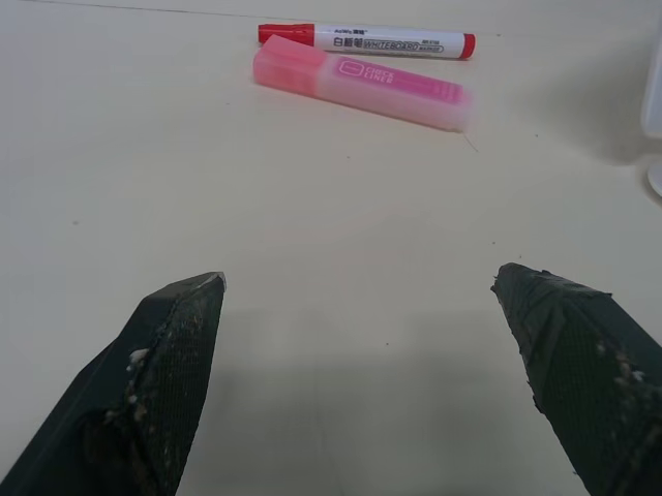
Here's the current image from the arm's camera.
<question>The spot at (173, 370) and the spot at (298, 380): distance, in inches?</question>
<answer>Estimated: 2.1 inches.</answer>
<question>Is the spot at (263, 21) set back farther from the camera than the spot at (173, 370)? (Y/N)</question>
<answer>Y</answer>
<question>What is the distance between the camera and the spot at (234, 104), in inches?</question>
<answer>Somewhere near 7.4 inches.</answer>
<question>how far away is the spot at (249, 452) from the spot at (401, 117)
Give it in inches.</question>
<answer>6.1 inches</answer>
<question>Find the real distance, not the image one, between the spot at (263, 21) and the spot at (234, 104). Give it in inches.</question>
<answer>About 3.0 inches, straight-line.</answer>
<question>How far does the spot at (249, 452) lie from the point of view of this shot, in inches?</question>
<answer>Depth: 4.1 inches.</answer>
